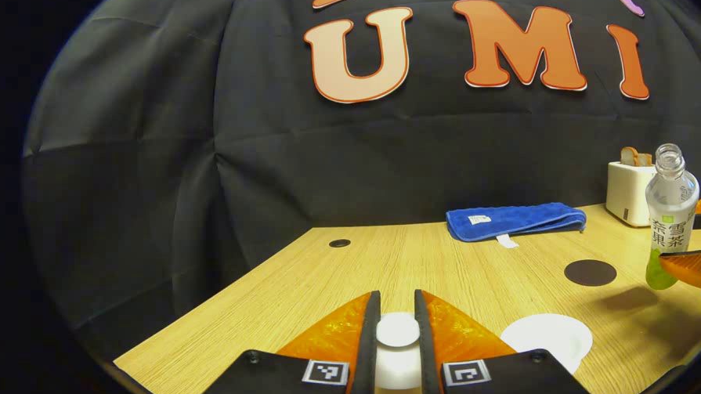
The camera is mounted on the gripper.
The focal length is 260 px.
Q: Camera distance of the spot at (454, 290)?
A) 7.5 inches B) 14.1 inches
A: B
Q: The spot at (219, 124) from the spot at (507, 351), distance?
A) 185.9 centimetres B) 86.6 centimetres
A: B
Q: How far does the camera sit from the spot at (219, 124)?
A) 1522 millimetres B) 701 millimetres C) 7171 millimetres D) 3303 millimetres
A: B
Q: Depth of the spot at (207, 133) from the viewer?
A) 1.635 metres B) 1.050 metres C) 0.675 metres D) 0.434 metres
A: C
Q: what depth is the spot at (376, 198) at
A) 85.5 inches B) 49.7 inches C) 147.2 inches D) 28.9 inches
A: D
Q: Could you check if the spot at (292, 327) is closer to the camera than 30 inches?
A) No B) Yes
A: B
